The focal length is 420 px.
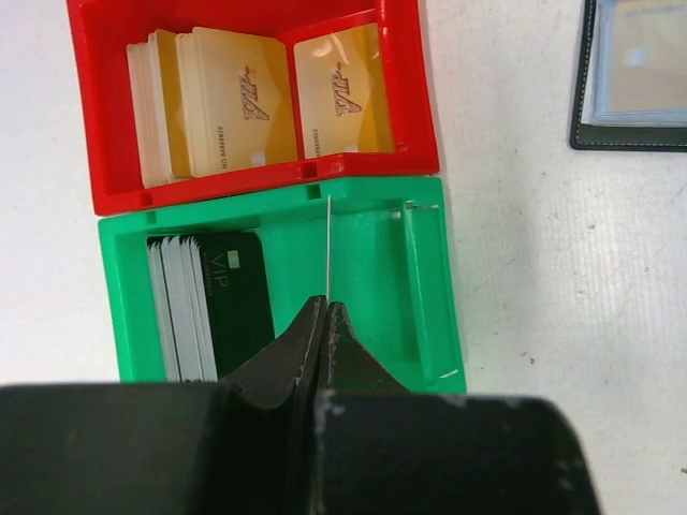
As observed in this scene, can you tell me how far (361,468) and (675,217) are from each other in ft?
0.866

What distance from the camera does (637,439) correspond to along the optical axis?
23.4cm

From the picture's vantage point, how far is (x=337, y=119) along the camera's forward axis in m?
0.259

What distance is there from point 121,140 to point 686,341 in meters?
0.327

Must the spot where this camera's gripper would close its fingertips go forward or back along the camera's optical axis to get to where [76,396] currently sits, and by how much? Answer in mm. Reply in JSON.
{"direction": "back", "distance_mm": 116}

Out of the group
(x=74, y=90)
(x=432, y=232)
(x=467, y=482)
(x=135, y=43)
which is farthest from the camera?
(x=74, y=90)

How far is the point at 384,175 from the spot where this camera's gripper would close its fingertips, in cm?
8.1

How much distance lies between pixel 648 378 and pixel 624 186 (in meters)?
0.107

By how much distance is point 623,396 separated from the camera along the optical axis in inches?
9.24

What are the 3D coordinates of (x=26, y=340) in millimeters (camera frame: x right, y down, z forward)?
(-261, 65, 346)

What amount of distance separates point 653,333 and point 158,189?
0.899ft

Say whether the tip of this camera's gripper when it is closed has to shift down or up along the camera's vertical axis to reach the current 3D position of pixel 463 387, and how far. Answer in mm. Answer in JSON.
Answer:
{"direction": "down", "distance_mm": 50}

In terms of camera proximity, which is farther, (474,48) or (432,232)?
(474,48)

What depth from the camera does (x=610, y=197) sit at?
9.04 inches

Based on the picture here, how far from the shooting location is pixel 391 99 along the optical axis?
8.32 inches

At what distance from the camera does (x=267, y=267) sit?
0.278m

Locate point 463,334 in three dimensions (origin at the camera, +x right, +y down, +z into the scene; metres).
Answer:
(0.074, 0.043, 0.255)

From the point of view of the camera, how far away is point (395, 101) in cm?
21.0

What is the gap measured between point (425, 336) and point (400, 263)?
0.056 metres

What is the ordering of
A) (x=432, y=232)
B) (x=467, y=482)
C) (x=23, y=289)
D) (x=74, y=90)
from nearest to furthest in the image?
(x=467, y=482) → (x=432, y=232) → (x=74, y=90) → (x=23, y=289)

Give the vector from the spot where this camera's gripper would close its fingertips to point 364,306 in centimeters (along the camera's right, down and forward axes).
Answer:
(2.0, 1.0, 11.6)

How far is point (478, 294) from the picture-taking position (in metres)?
0.251

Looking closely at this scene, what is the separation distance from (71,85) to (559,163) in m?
0.346

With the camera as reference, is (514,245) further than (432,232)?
Yes

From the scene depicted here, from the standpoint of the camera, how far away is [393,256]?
258 millimetres

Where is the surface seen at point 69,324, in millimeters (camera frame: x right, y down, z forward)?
(-217, 50, 333)
